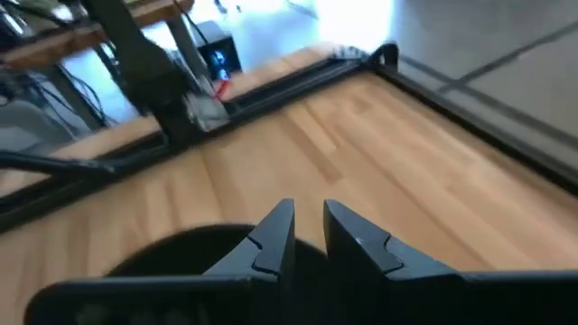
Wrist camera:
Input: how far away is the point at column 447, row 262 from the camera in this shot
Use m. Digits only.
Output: 0.296
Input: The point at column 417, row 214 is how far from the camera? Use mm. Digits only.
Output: 339
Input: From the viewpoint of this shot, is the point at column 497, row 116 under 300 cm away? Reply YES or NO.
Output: YES
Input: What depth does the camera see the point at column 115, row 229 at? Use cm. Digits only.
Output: 41.3
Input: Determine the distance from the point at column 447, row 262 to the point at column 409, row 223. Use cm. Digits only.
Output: 5.5
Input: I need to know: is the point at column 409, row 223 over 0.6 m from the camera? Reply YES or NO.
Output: NO
